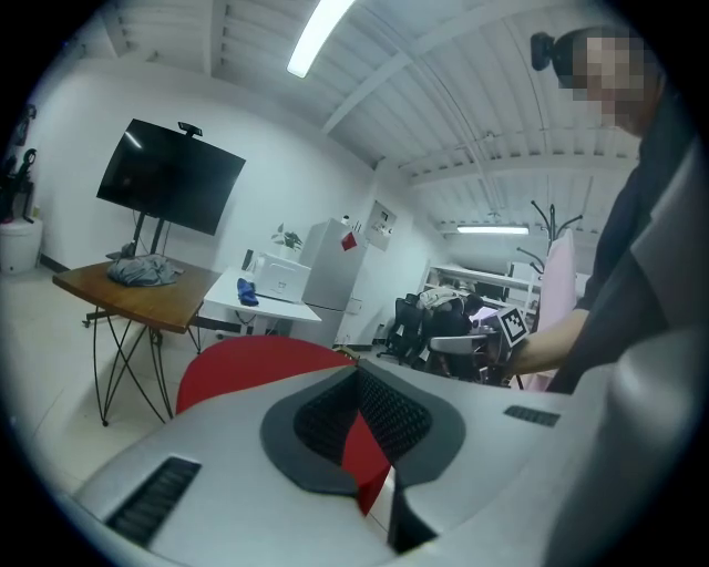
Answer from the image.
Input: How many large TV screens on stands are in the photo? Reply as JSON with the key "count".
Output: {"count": 1}
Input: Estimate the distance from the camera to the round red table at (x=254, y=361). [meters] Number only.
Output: 0.41
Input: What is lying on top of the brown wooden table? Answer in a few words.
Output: a crumpled grey cloth
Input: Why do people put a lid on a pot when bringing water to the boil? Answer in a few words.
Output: to trap heat so it boils faster
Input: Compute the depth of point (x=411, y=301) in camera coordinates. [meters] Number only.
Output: 2.33
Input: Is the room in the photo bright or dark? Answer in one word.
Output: Bright
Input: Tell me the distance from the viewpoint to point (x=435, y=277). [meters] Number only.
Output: 3.20
